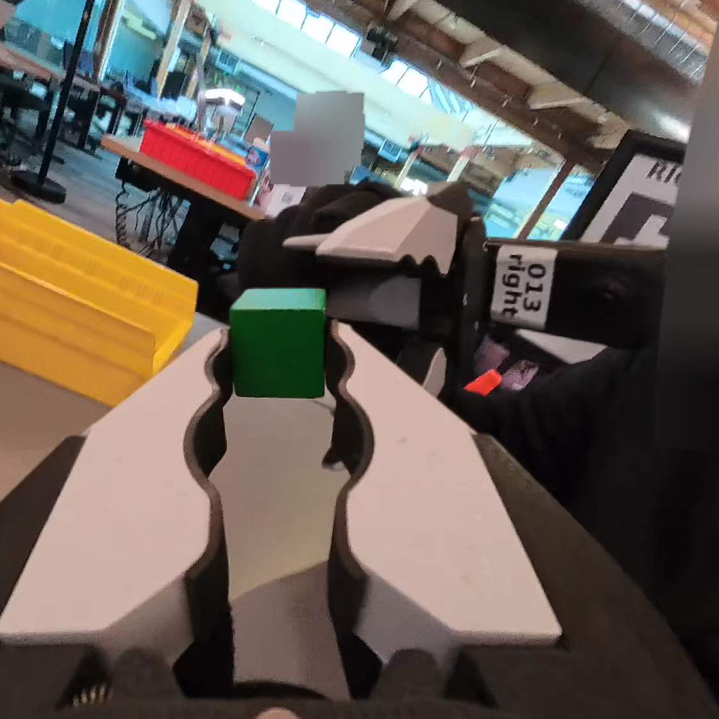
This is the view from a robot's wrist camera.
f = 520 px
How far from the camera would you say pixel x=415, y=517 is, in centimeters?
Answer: 7.9 centimeters.
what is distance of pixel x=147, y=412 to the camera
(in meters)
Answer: 0.094 meters.
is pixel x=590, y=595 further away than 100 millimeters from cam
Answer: No.
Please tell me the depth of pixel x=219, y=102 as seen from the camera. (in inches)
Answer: 135.2 inches.
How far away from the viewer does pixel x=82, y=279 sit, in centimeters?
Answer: 62.6 centimeters.
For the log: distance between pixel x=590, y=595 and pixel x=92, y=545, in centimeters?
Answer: 6.7 centimeters.
